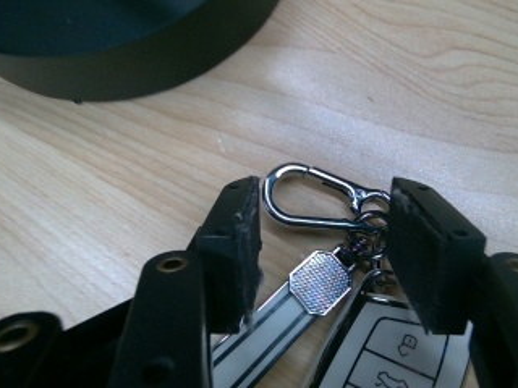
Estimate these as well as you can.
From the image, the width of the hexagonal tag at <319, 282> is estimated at 1.7 centimetres.
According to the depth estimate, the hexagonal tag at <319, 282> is 10.8 centimetres from the camera.
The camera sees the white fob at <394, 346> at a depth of 10.1 centimetres.
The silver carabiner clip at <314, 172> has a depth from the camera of 12.3 centimetres.
